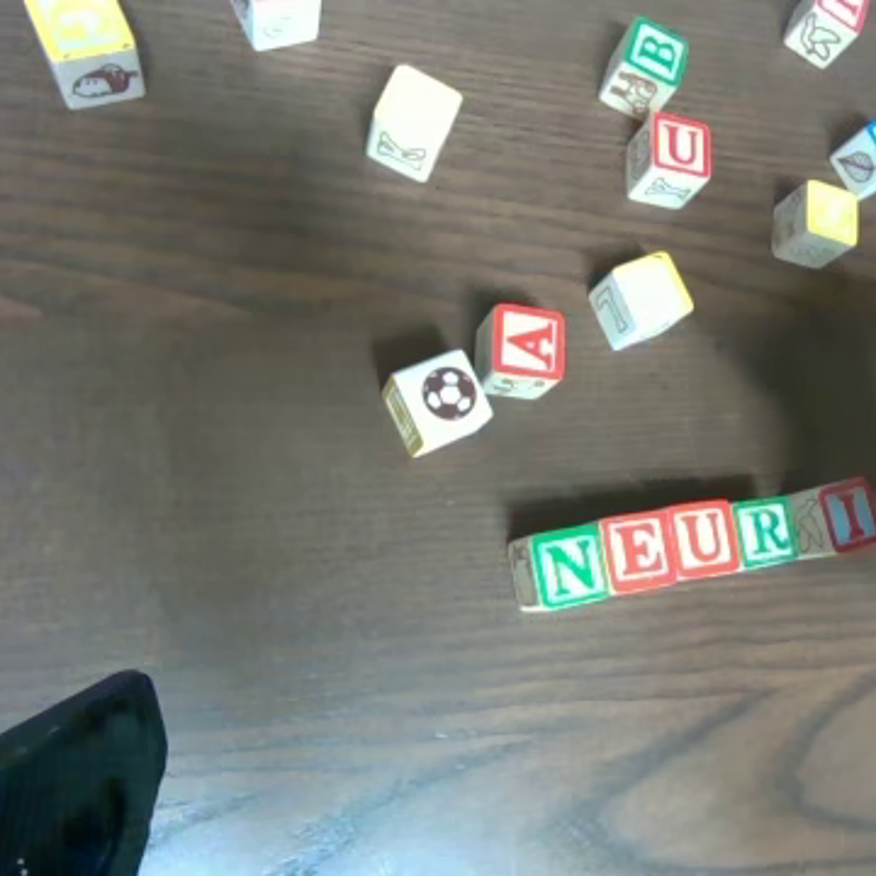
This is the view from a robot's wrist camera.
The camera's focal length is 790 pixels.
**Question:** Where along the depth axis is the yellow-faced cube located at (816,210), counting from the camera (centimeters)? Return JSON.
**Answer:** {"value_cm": 38.6}

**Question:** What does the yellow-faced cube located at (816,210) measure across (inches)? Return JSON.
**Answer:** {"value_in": 1.6}

